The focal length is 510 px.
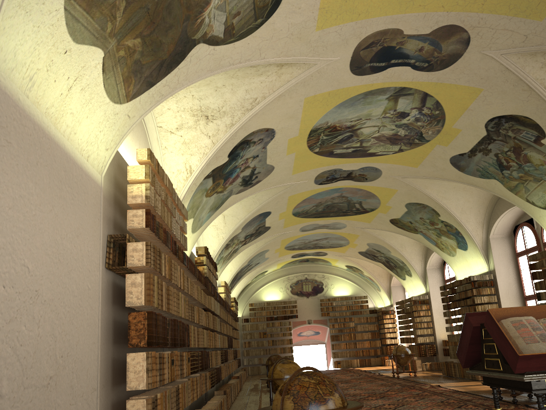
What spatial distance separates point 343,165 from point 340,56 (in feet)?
23.0

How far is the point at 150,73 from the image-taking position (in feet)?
23.7

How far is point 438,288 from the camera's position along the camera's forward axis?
2686 centimetres

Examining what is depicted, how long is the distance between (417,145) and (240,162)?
5.68m

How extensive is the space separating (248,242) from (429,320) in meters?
10.9

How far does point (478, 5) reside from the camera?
926 centimetres

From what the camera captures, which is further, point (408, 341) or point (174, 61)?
point (408, 341)

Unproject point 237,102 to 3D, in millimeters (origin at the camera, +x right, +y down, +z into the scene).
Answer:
(-754, -2185, 10866)

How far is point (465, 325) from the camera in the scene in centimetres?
688

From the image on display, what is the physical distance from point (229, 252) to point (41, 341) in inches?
650

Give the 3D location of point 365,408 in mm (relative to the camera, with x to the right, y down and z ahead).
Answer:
(2367, 5209, 12812)

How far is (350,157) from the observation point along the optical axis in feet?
54.1

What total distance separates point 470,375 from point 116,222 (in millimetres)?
15884

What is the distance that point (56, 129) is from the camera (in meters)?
5.58

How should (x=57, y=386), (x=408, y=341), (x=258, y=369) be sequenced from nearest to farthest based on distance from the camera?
1. (x=57, y=386)
2. (x=408, y=341)
3. (x=258, y=369)

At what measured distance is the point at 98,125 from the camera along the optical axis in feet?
21.7

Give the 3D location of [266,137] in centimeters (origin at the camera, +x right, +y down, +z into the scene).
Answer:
(-17, -171, 1285)

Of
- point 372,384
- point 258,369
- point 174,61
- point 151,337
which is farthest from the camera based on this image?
point 258,369

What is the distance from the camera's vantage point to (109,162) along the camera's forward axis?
725cm

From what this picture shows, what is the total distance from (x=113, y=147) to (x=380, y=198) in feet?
49.2

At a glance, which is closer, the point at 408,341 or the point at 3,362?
the point at 3,362

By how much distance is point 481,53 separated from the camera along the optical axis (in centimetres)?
1064

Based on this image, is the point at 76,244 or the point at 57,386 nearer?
the point at 57,386
